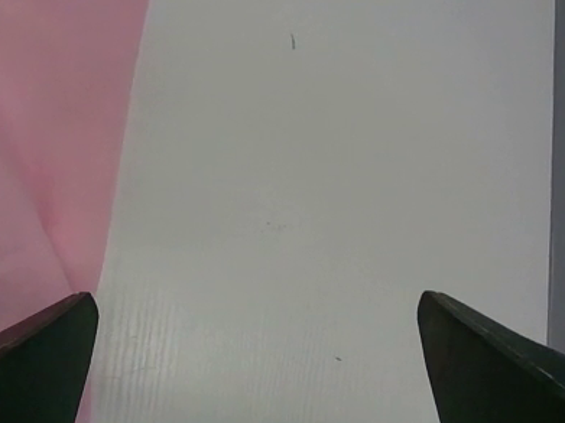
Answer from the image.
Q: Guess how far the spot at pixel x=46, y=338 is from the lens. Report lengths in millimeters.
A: Around 115 millimeters.
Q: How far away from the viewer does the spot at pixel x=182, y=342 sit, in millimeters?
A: Around 358 millimeters.
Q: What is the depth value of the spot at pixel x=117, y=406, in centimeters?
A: Around 33.2 centimeters.
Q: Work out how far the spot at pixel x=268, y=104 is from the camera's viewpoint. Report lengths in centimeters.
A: Around 41.9 centimeters.
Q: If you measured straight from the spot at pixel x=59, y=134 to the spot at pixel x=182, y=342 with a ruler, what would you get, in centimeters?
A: Around 15.0 centimeters.
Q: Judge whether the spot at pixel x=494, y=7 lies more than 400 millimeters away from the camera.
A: Yep.
